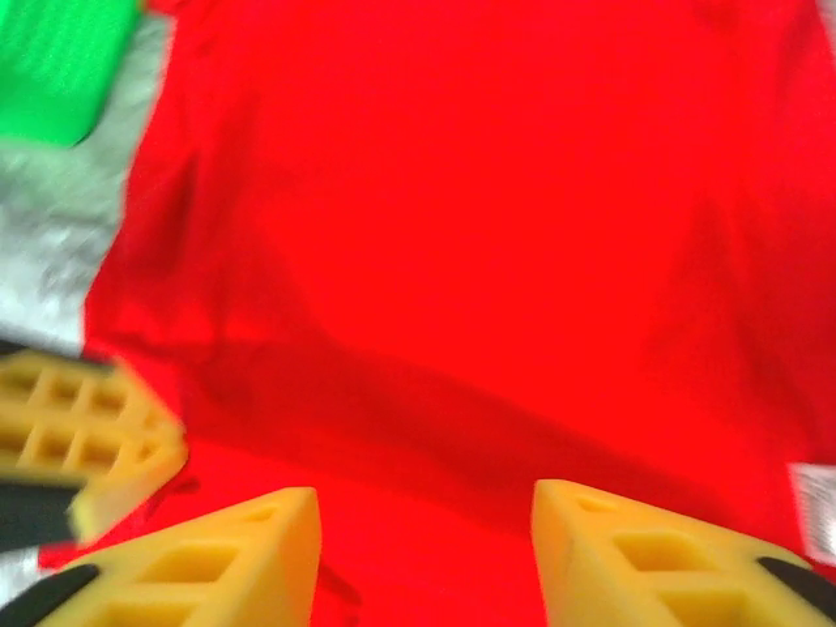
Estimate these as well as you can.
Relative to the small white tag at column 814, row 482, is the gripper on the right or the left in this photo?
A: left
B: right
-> A
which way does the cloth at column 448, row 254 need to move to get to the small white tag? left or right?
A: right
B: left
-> A
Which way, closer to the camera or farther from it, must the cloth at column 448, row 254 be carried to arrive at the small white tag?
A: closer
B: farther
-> A
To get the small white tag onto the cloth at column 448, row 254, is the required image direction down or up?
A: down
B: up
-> B
